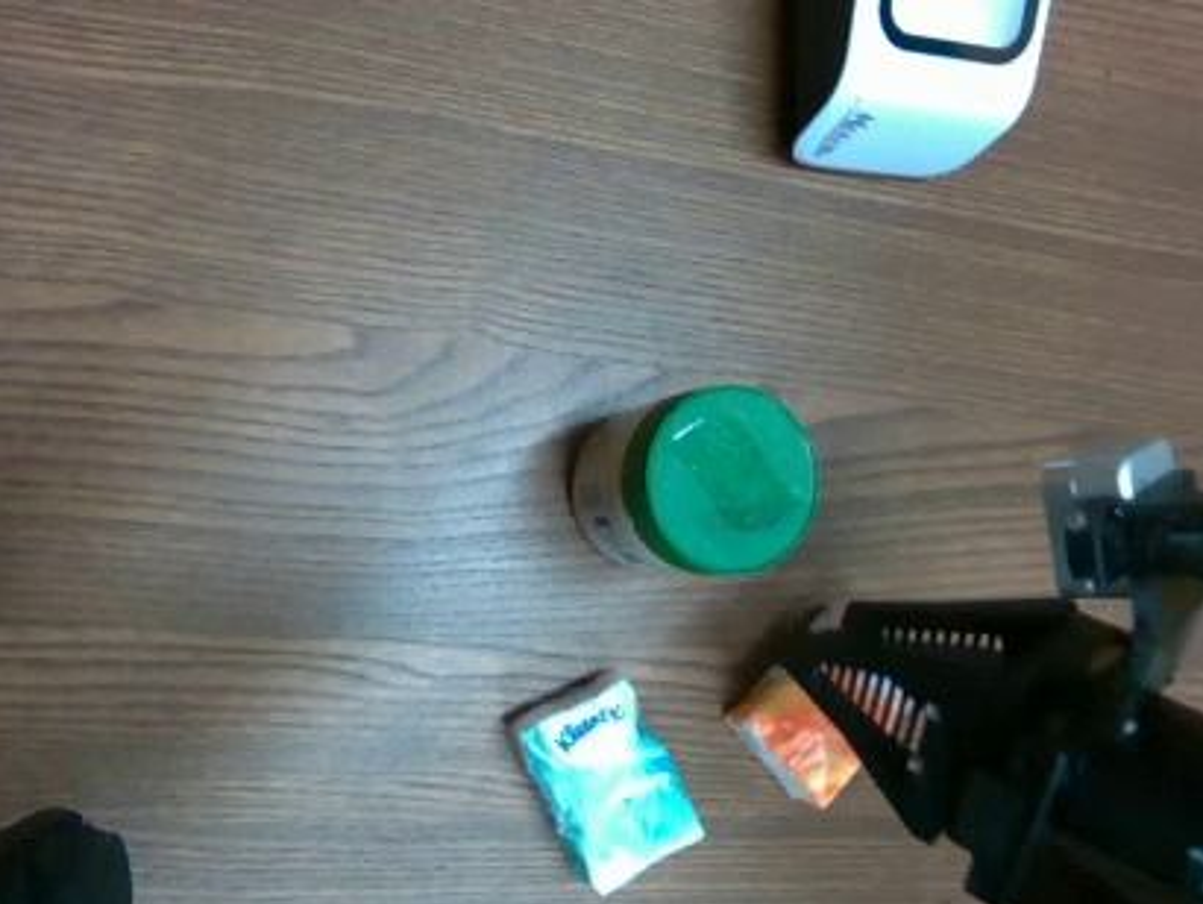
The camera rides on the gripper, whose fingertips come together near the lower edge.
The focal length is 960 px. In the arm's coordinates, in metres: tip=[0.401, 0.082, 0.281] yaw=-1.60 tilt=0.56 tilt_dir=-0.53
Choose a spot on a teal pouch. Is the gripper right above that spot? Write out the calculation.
Teal pouch: pixel (600, 764)
Going straight down, the gripper lands at: (339, 633)
Offset right in the picture ≈ 0.097 m
Offset up in the picture ≈ -0.049 m
Picture right, in the arm's axes = (cos(yaw), sin(yaw)) = (cos(-1.60), sin(-1.60)) = (-0.029, -1.000)
Picture up, in the arm's axes = (-sin(yaw), cos(yaw)) = (1.000, -0.029)
Move = offset right * picture right + offset up * picture up = 0.097 * (-0.029, -1.000) + (-0.049) * (1.000, -0.029) = (-0.052, -0.096) m
New position = tip + move = (0.401, 0.082) + (-0.052, -0.096) = (0.349, -0.014) m
Distance to move = sqrt((-0.052)^2 + (-0.096)^2) = 0.109 m
Lined up (within 0.02 m)? 0.109 >= 0.02, so no
